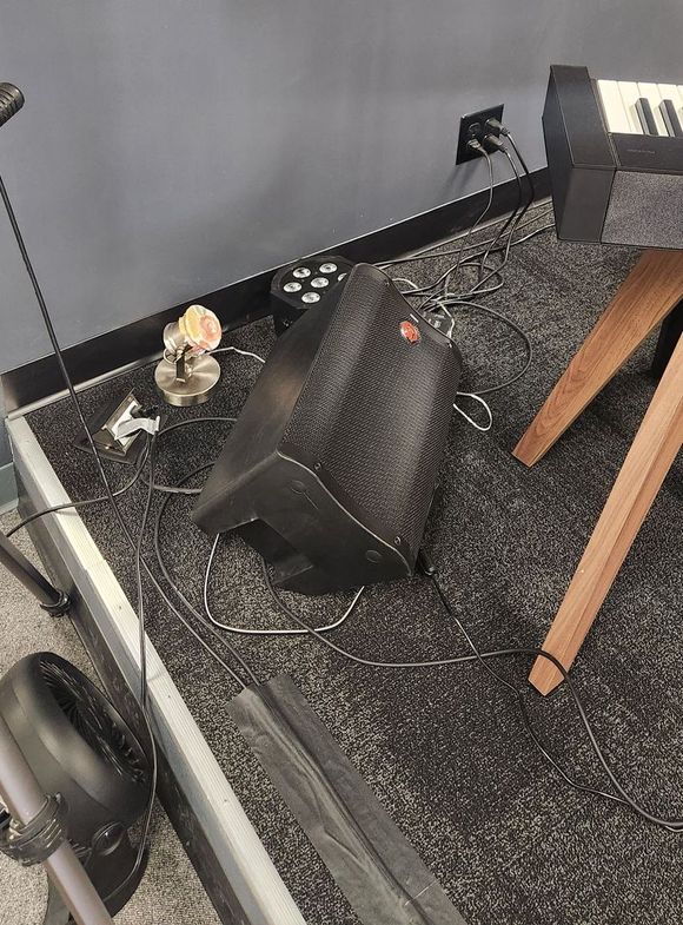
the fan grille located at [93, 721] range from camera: 72 in
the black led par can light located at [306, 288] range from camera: 94 in
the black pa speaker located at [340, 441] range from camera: 75 in
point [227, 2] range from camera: 82 in
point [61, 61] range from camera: 78 in
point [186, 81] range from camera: 84 in
